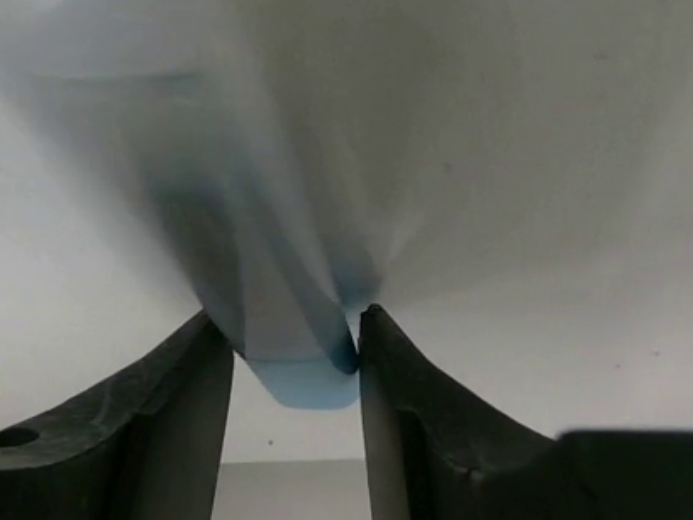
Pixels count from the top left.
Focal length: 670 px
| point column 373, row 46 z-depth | 0.07 metres |
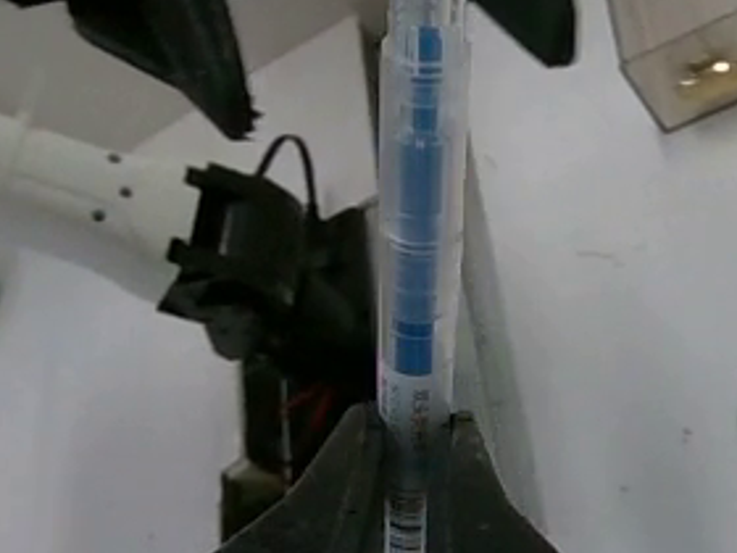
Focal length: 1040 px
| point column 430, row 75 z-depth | 0.12 metres |
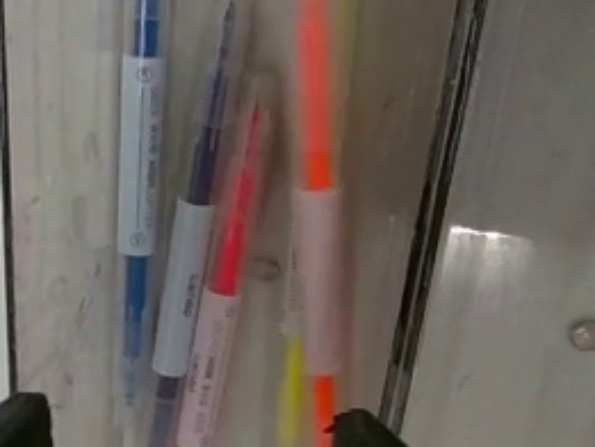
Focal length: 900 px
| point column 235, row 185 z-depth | 0.21 metres |
